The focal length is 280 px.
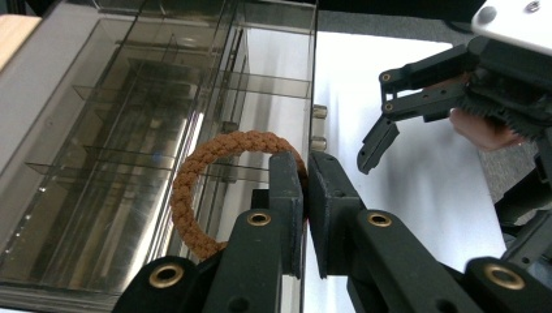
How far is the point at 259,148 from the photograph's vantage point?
3.88 inches

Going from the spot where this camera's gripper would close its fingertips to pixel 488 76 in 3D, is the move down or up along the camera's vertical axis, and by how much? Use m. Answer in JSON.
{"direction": "up", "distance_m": 0.055}

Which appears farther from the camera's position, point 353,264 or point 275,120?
point 275,120

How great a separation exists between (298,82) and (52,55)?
0.600ft

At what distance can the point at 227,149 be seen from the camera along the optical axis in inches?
3.75

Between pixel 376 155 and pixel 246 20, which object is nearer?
pixel 376 155

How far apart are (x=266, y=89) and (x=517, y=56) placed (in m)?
0.147

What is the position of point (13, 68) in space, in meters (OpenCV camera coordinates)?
(-0.168, -0.057, 0.180)

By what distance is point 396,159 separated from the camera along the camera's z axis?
0.898ft

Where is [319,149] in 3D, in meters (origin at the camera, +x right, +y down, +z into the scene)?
(0.026, -0.004, 0.172)

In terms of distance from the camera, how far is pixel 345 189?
3.13 inches

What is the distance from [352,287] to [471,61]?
172 mm

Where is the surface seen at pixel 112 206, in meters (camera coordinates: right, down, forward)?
(-0.133, 0.041, 0.229)

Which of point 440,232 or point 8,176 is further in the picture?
point 440,232

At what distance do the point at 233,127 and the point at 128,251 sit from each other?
0.125 meters

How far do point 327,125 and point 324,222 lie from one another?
22.1 cm

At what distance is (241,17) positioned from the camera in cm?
24.3

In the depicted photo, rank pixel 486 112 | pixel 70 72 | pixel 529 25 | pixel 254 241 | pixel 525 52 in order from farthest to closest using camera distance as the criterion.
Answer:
pixel 70 72, pixel 486 112, pixel 525 52, pixel 529 25, pixel 254 241

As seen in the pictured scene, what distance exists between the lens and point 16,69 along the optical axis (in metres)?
0.181

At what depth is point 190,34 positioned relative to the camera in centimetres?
25.9

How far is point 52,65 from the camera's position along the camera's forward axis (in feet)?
0.683

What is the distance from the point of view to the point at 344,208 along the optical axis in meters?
0.076

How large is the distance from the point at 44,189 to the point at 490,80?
1.016 ft

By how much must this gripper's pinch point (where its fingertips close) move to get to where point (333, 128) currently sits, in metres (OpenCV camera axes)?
(0.049, -0.036, 0.175)

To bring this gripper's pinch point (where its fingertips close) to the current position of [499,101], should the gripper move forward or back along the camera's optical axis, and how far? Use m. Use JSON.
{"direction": "forward", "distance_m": 0.051}

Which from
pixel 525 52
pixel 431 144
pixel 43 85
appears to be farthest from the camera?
pixel 431 144

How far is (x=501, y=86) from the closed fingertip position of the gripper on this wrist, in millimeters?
137
